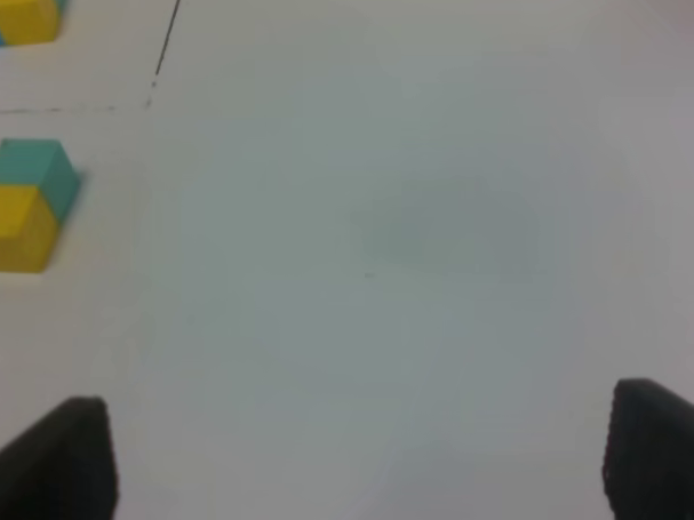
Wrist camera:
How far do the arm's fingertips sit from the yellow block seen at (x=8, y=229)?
From the fingertips, the distance to the yellow block seen at (x=8, y=229) comes to 289 millimeters.
